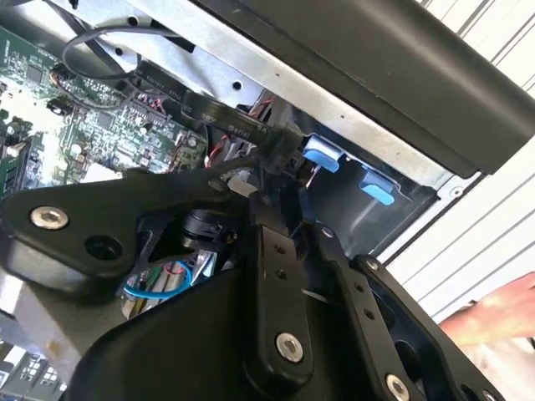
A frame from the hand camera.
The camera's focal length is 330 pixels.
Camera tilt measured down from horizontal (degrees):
56
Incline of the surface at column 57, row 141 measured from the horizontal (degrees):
3
